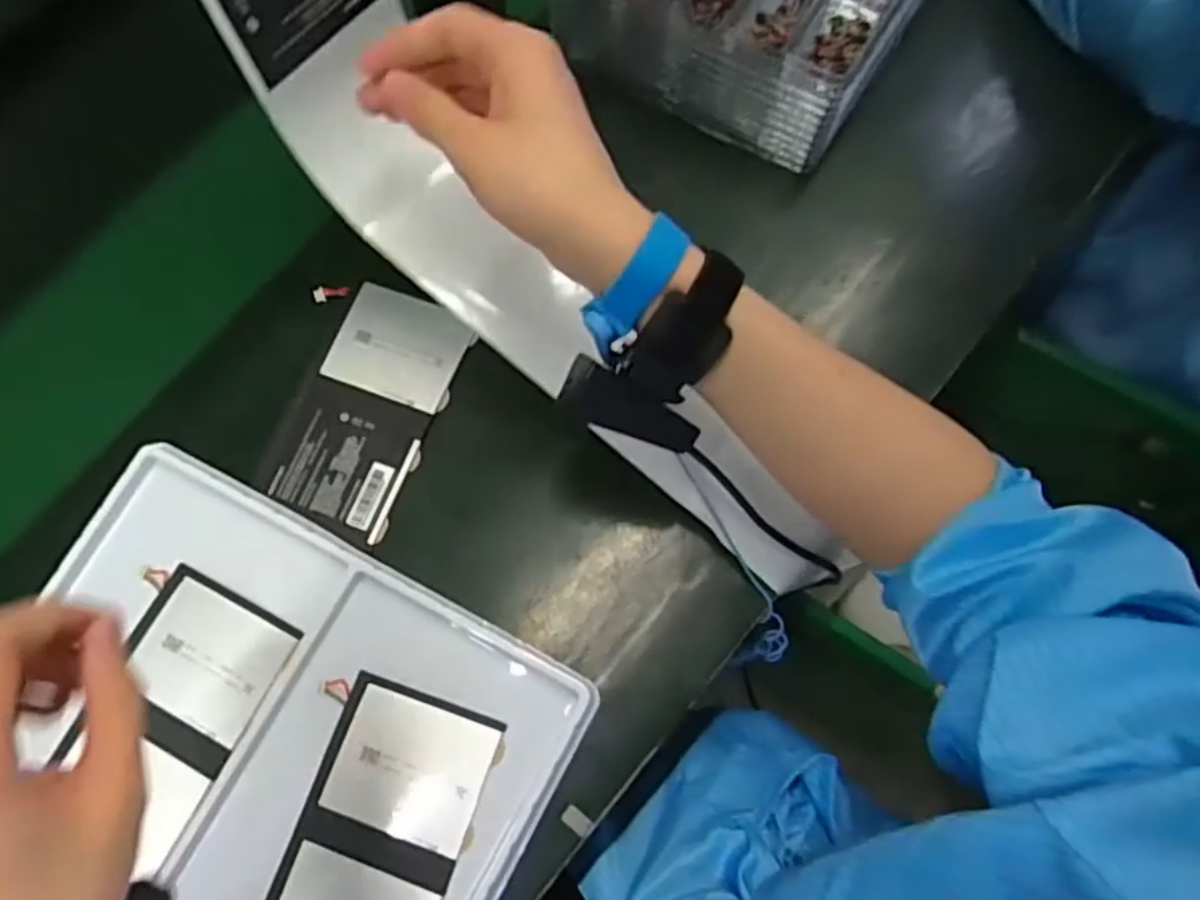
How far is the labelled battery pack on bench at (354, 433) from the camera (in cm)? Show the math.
Edge pixels: (417, 298), (310, 520)
True span ≈ 15.7 cm
Span in pixels = √((417 − 310)² + (520 − 298)²) = 246 px
Focal length ≈ 770 px
Distance from the camera = focal length × true span / span in pixels = 770 × 15.7 / 246 = 49.1 cm
